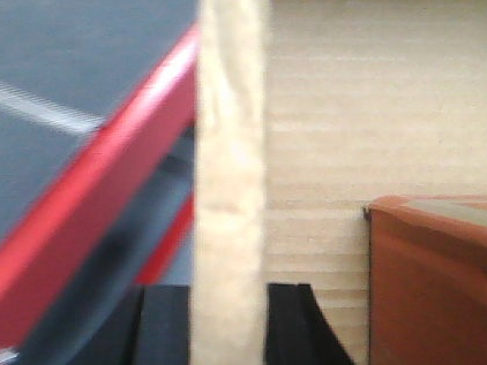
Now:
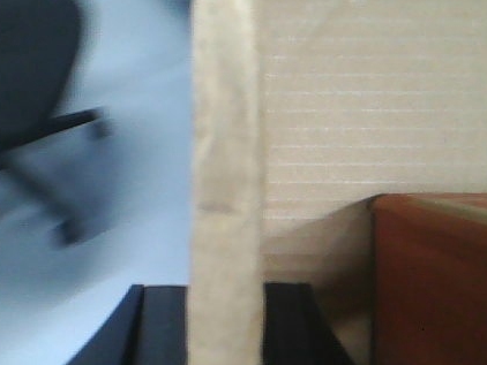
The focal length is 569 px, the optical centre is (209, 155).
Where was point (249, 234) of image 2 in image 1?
[253, 235]
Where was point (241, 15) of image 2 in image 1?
[246, 17]
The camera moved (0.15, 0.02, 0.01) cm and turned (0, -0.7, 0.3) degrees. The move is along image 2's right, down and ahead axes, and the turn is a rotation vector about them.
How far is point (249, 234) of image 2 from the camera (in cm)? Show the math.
In image 1: (253, 235)
Lens distortion: small
Without the rotation = (253, 235) rotated by (0, 0.7, -0.3) degrees = (260, 235)
Parallax in x = 260 - 249 = 11 px
Pixels from centre = 260 - 209 = 51 px
Depth = (focal length * move right - pixels from centre * move ahead) / parallax = (569 * 0.15 - 51 * 0.01) / 11 = (85.35 - 0.51) / 11 = 84.84 / 11 = 7.7 cm
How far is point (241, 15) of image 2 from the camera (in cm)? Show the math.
In image 1: (246, 17)
Lens distortion: small
Without the rotation = (246, 17) rotated by (0, 0.7, -0.3) degrees = (252, 17)
Parallax in x = 252 - 241 = 11 px
Pixels from centre = 252 - 209 = 43 px
Depth = (focal length * move right - pixels from centre * move ahead) / parallax = (569 * 0.15 - 43 * 0.01) / 11 = (85.35 - 0.43) / 11 = 84.92 / 11 = 7.7 cm
